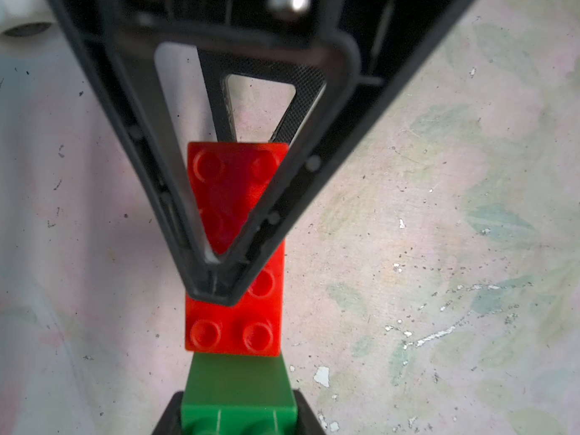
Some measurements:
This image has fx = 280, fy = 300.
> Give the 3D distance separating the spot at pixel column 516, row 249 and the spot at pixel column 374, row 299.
11.3 centimetres
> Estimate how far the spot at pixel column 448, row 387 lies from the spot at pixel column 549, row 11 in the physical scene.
27.1 centimetres
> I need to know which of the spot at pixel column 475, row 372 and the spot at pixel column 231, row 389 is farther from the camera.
the spot at pixel column 475, row 372
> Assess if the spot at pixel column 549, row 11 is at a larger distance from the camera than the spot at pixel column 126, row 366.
yes
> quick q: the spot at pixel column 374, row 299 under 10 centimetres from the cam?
no
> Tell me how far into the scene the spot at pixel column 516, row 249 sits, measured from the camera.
25.3 centimetres
